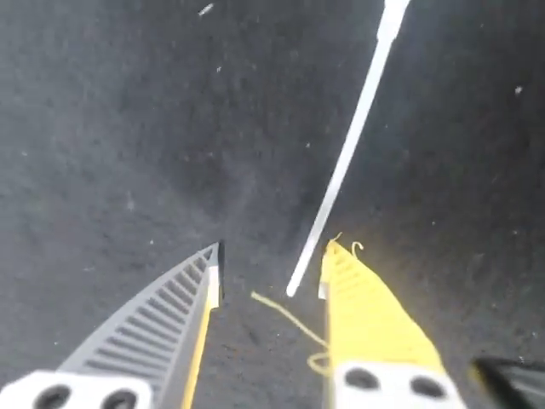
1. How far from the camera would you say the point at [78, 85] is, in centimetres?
11.8 cm
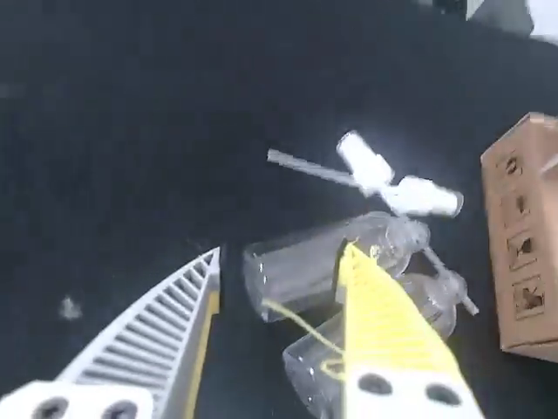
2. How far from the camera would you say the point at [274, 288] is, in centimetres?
19.5 cm
